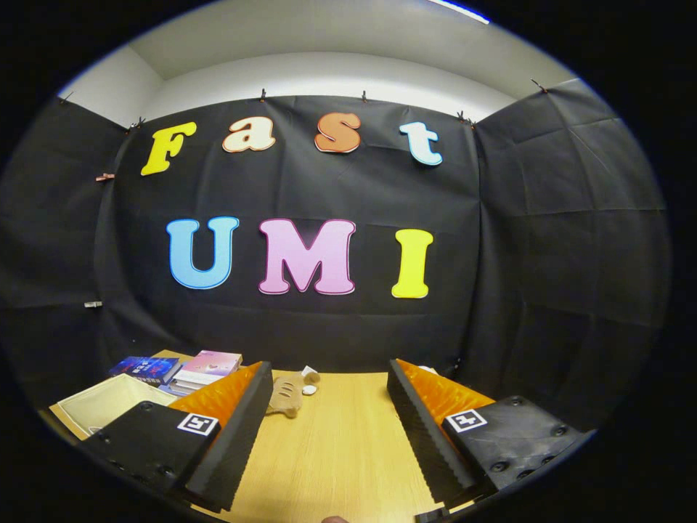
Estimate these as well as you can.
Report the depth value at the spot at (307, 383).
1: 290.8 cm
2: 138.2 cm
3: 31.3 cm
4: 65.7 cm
4
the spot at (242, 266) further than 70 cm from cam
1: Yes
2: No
1
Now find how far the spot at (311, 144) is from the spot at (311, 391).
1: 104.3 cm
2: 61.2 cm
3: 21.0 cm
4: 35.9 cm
1
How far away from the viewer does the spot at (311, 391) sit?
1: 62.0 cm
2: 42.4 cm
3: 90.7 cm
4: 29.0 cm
1
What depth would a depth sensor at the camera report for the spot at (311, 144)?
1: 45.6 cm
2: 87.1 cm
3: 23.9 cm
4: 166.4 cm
2
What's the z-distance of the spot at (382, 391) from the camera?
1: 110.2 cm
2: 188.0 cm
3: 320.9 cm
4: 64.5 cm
4
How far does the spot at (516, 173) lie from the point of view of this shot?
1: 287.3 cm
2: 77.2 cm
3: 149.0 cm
2
